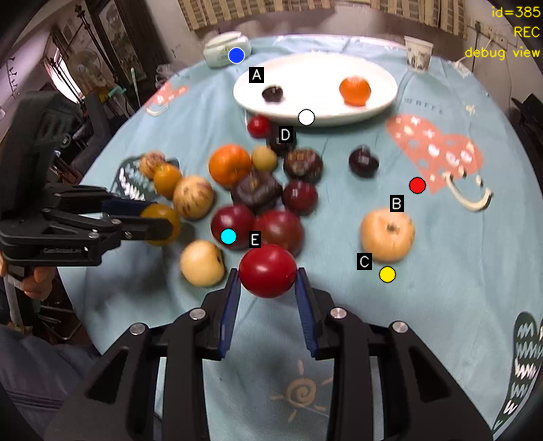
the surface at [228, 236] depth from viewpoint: 16.4 centimetres
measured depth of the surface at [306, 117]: 20.5 centimetres
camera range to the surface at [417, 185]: 17.5 centimetres
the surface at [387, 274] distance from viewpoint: 14.6 centimetres
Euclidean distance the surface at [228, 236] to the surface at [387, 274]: 13.3 centimetres
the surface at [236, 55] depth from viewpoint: 41.7 centimetres
